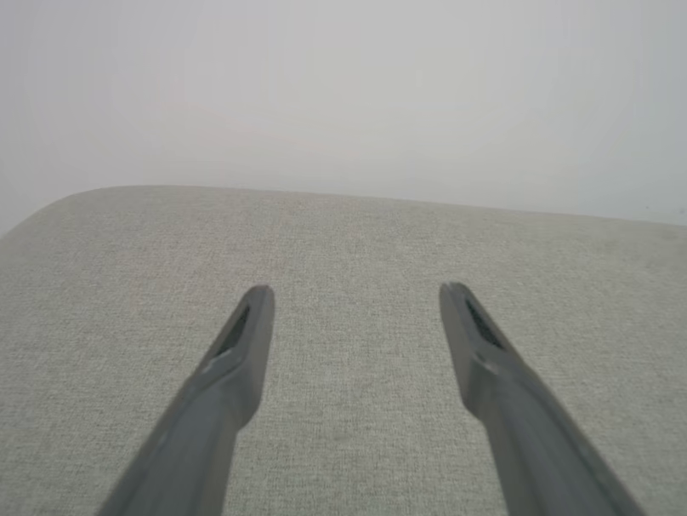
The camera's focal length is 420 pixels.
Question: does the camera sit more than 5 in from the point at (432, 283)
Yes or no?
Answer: yes

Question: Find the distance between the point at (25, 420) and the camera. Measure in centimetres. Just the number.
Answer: 20.8

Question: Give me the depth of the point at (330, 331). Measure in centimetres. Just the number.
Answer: 26.2

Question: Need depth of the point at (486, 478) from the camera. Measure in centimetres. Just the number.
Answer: 20.0

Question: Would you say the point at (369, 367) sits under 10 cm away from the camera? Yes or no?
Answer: no

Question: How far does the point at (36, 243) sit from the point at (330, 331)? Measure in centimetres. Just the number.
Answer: 25.3

